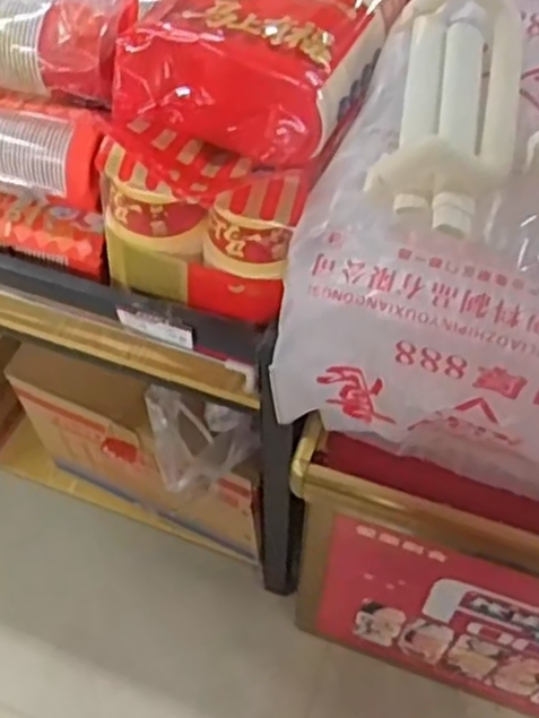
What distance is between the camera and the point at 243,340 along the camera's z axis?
910mm

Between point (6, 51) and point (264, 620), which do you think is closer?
point (6, 51)

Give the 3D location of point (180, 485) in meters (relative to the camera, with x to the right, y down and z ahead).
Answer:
(-0.117, 0.161, 1.020)

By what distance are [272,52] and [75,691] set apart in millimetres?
1182

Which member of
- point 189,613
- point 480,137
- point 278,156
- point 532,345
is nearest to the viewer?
point 532,345

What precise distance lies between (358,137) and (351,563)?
630mm

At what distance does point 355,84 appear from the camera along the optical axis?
31.58 inches

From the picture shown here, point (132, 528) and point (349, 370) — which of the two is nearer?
point (349, 370)

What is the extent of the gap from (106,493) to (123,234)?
73.5cm

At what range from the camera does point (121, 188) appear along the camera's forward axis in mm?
803

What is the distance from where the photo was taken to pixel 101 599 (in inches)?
58.85

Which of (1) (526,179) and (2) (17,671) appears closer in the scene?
(1) (526,179)

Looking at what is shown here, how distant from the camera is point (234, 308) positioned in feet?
2.90

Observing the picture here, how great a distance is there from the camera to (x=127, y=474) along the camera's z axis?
133.8 cm

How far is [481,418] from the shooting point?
0.69m

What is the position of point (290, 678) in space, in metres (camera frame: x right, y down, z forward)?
(0.035, 0.569, 1.450)

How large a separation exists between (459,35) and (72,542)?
1.16 m

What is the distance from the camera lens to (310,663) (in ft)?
4.83

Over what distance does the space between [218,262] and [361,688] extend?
0.95 m

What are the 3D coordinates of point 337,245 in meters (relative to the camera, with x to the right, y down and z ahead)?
(0.057, -0.098, 0.670)

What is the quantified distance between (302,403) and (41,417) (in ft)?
2.33

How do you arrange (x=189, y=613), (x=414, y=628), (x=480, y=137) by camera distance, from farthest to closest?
(x=189, y=613) → (x=414, y=628) → (x=480, y=137)

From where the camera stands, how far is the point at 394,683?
148.8cm
